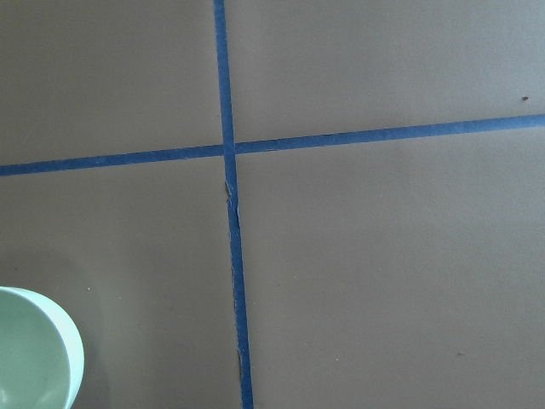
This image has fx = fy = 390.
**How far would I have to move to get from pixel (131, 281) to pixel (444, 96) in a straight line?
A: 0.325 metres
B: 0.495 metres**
A

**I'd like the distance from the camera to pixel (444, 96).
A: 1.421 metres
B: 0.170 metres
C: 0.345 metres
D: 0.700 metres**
C

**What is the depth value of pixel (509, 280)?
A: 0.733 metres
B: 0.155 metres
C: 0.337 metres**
C

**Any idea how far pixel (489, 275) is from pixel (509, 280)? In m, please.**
0.018 metres

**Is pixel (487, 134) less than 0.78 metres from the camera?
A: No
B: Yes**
B

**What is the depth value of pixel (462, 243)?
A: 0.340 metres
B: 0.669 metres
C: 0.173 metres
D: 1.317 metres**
A

